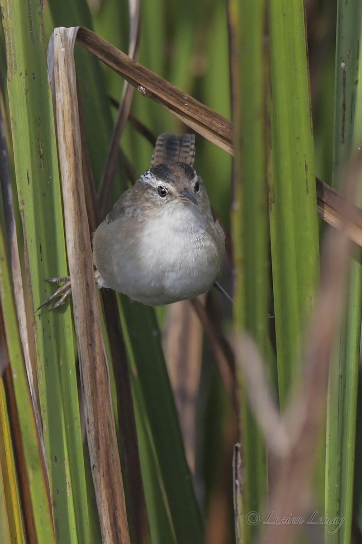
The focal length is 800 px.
* **the marsh wren at 159,233 span across (inches):** 2.0
